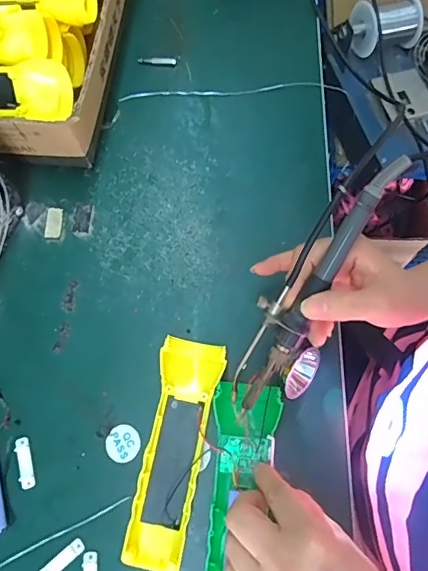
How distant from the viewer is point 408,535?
28.8 centimetres

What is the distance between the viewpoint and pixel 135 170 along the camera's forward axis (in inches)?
18.13

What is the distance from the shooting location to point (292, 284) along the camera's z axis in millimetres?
326

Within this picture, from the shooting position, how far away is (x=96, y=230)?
0.444 m

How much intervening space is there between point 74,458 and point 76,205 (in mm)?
223

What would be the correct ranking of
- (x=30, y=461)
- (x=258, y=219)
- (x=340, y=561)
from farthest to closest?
(x=258, y=219)
(x=30, y=461)
(x=340, y=561)

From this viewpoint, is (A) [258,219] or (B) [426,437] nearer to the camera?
(B) [426,437]

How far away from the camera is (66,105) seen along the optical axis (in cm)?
39.5

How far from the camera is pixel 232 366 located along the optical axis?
1.326ft

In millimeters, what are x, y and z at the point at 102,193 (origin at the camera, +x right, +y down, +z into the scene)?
(-110, -93, 455)

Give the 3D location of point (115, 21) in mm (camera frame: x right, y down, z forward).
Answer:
(-102, -272, 460)

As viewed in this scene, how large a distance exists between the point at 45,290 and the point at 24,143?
13.4 centimetres

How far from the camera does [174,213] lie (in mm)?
448

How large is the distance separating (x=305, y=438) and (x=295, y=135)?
0.951 ft

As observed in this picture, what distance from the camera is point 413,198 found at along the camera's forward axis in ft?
3.232

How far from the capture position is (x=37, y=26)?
15.70 inches

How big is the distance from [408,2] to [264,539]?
62.3 cm

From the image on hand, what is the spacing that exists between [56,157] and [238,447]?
301 mm

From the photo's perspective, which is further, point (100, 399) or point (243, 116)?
point (243, 116)

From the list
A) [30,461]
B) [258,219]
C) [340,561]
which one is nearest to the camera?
[340,561]

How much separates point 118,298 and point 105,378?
69 mm

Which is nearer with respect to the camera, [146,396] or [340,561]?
[340,561]

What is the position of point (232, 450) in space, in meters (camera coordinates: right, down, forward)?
(0.013, 0.121, 0.367)
